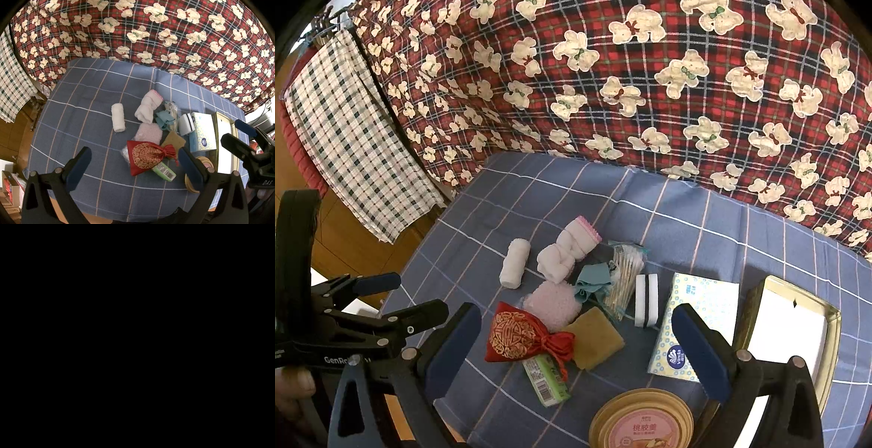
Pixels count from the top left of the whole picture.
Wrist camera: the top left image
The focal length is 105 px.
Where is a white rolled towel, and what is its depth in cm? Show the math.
Pixel: (118, 117)
Edge pixels: (116, 102), (119, 131)
Size in the image = √((119 − 116)² + (131 − 102)²) = 29 px
True size ≈ 8.4 cm
Distance from the camera = focal length × true size / size in the image = 105 × 8.4 / 29 = 30.4 cm
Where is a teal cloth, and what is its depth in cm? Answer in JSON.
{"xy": [163, 119], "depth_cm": 28.6}
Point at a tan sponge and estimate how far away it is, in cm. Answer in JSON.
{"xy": [173, 141], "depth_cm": 27.1}
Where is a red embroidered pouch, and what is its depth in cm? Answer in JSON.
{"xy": [146, 158], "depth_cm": 21.2}
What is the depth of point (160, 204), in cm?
22.5
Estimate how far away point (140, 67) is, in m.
0.42
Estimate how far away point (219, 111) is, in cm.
41.6
